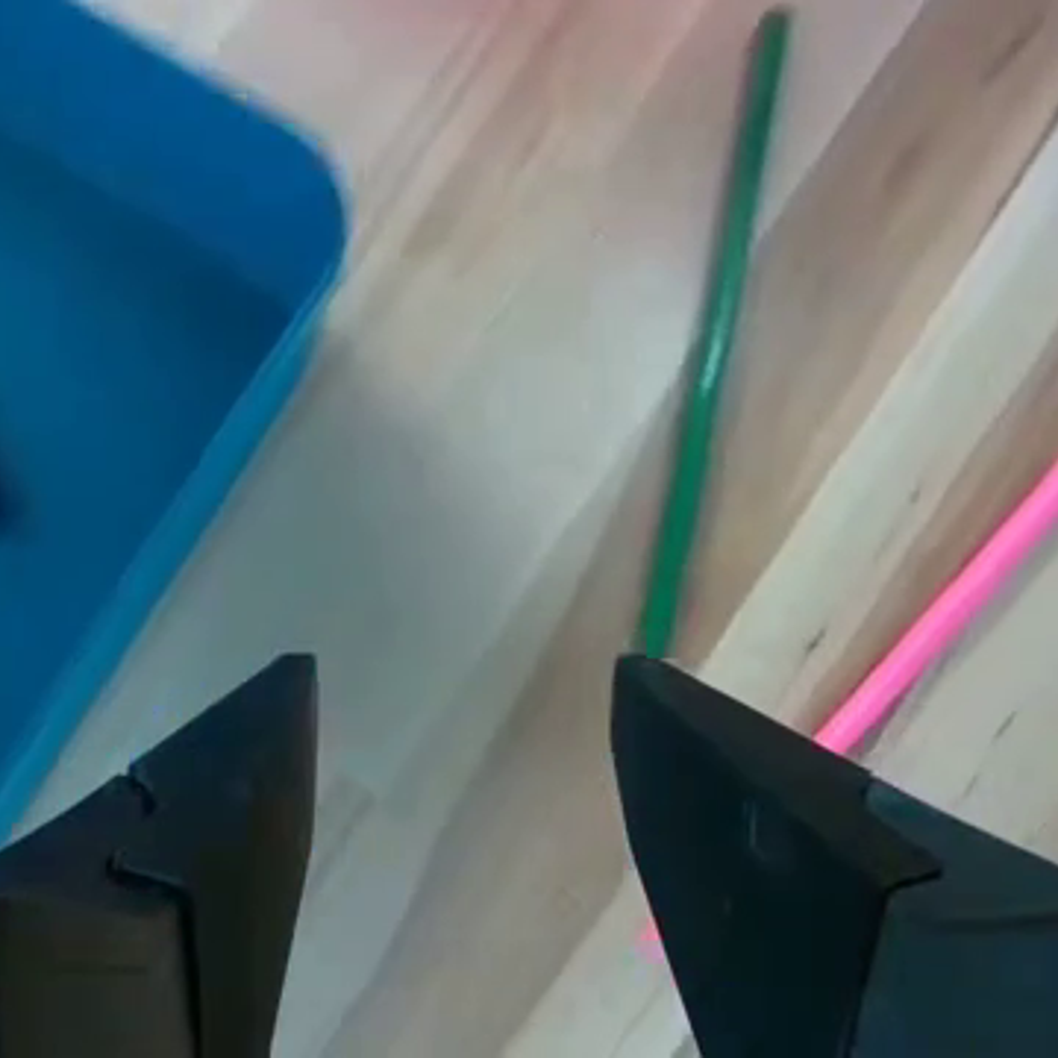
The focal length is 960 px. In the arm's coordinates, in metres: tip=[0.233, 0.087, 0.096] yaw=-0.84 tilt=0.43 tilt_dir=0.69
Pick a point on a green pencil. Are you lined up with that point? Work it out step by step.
Green pencil: pixel (712, 327)
Going straight down, the gripper lands at: (432, 661)
Gap right in the picture ≈ 0.068 m
Gap up in the picture ≈ 0.079 m
Picture right, in the arm's axes = (cos(yaw), sin(yaw)) = (cos(-0.84), sin(-0.84)) = (0.667, -0.745)
Picture up, in the arm's axes = (-sin(yaw), cos(yaw)) = (0.745, 0.667)
Move = gap right * picture right + gap up * picture up = 0.068 * (0.667, -0.745) + 0.079 * (0.745, 0.667) = (0.104, 0.002) m
New position = tip + move = (0.233, 0.087) + (0.104, 0.002) = (0.337, 0.089) m
Length of the move = sqrt(0.104^2 + 0.002^2) = 0.104 m
Lined up (within 0.02 m)? 0.104 >= 0.02, so no
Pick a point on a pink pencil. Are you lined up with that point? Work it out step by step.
Pink pencil: pixel (977, 574)
Going straight down, the gripper lands at: (432, 661)
Gap right in the picture ≈ 0.129 m
Gap up in the picture ≈ 0.019 m
Picture right, in the arm's axes = (cos(yaw), sin(yaw)) = (cos(-0.84), sin(-0.84)) = (0.667, -0.745)
Picture up, in the arm's axes = (-sin(yaw), cos(yaw)) = (0.745, 0.667)
Move = gap right * picture right + gap up * picture up = 0.129 * (0.667, -0.745) + 0.019 * (0.745, 0.667) = (0.100, -0.083) m
New position = tip + move = (0.233, 0.087) + (0.100, -0.083) = (0.333, 0.004) m
Length of the move = sqrt(0.100^2 + (-0.083)^2) = 0.130 m
Lined up (within 0.02 m)? 0.130 >= 0.02, so no
